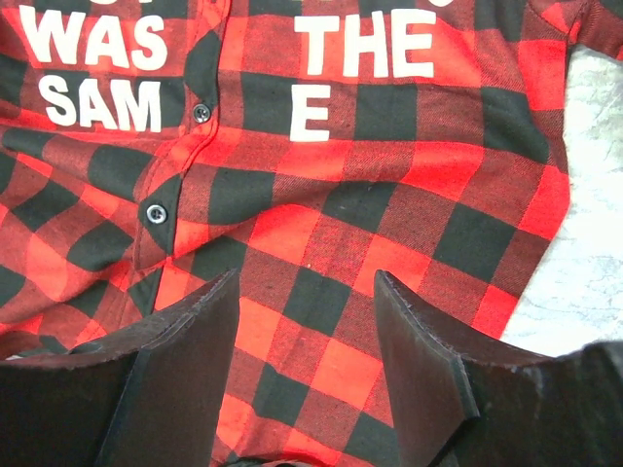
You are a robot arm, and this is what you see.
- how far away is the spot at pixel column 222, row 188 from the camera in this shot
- 23.0 centimetres
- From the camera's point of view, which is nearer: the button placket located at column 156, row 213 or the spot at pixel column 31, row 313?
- the button placket located at column 156, row 213
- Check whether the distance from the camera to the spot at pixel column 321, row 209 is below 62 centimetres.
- yes
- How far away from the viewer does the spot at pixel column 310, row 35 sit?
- 24.3 centimetres
